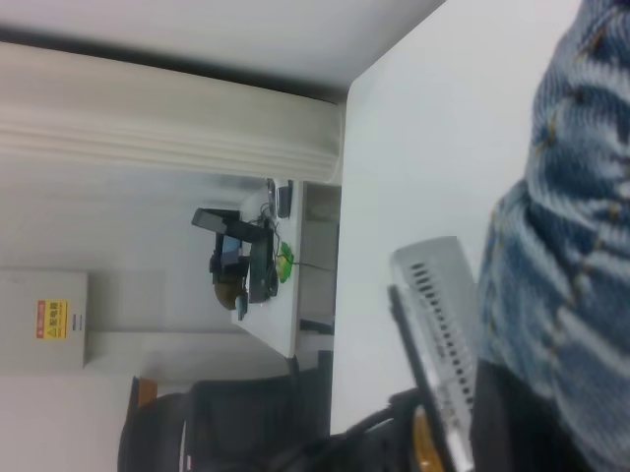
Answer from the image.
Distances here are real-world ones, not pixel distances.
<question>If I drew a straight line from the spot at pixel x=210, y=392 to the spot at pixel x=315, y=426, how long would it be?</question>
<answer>0.37 m</answer>
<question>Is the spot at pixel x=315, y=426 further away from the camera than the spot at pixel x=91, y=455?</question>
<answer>nope</answer>
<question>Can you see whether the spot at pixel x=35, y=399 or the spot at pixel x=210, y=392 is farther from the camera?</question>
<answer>the spot at pixel x=35, y=399</answer>
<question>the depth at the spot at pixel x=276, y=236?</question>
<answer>2.07 m</answer>
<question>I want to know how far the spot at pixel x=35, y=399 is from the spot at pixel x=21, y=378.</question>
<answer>0.14 m</answer>
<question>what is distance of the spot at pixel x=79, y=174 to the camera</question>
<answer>2.85 m</answer>
